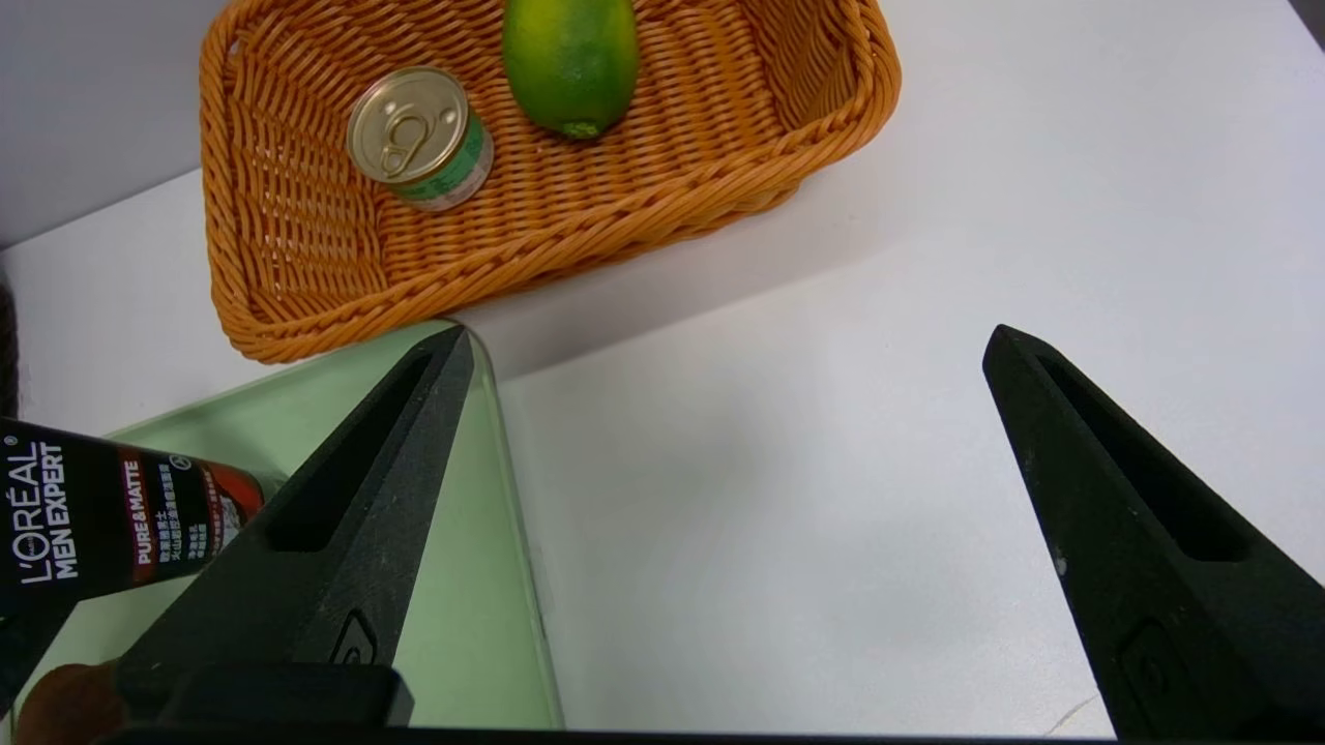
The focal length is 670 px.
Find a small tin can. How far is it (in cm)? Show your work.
Pixel: (420, 141)
Opposite edges: (381, 79), (454, 205)
Span in pixels = √((454 - 381)² + (205 - 79)²) = 146 px
True span ≈ 7.3 cm
Distance = focal length · true span / span in pixels = 670 · 7.3 / 146 = 33.5 cm
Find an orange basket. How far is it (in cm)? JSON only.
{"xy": [770, 73], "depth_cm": 33.6}
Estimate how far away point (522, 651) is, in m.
0.308
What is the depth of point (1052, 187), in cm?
31.0
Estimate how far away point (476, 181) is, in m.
0.350
